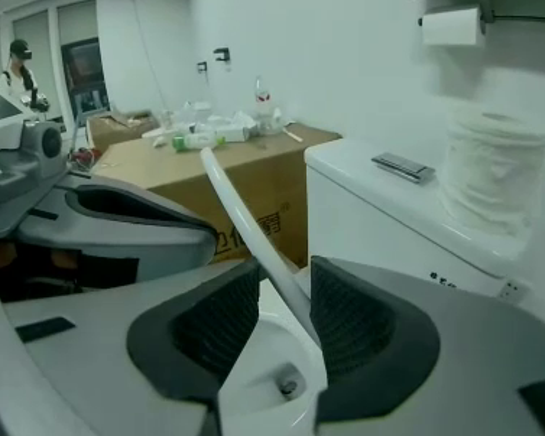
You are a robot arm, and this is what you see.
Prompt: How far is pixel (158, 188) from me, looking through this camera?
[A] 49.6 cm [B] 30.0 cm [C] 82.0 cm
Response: A

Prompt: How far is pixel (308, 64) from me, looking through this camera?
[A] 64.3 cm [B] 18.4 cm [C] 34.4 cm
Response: A

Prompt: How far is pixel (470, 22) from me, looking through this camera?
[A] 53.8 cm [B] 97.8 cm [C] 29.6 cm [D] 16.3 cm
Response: D

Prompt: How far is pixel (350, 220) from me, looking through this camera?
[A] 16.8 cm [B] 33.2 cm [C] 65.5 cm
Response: B

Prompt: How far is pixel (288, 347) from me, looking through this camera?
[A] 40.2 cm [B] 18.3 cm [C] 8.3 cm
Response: A

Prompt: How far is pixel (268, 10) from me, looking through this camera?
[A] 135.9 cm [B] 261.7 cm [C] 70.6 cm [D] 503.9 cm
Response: C

